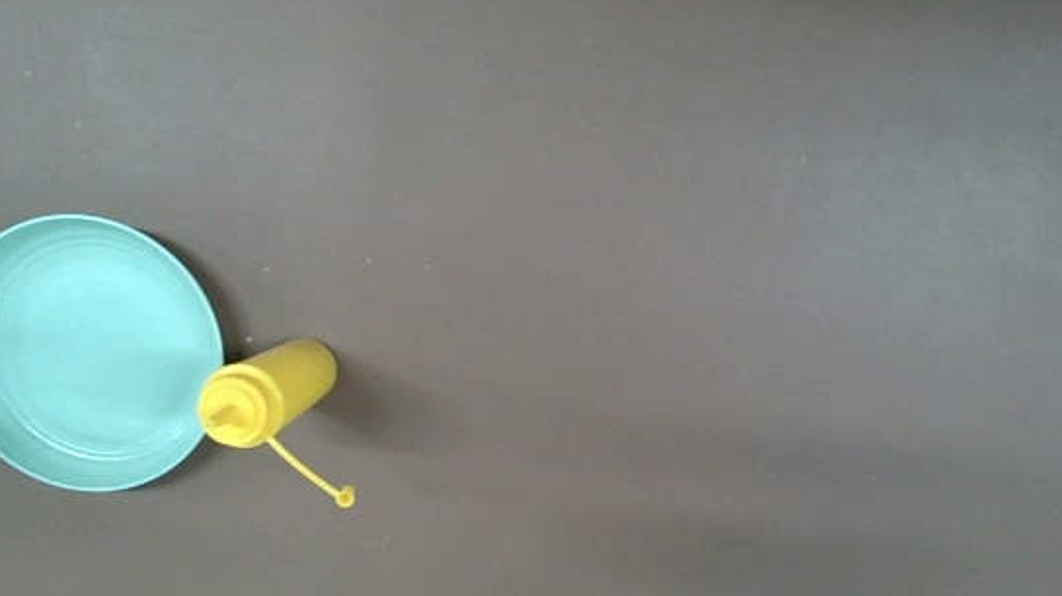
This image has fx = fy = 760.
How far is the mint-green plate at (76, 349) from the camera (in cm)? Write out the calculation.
True size ~ 19.5 cm
Edge pixels: (44, 481), (114, 223)
Size in pixels = sqrt((114 - 44)**2 + (481 - 223)**2) = 267 px
Depth = focal length * true size / size in pixels = 760 * 19.5 / 267 = 55.5 cm
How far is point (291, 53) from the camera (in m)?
0.517
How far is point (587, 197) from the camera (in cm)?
53.2
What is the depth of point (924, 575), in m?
0.579
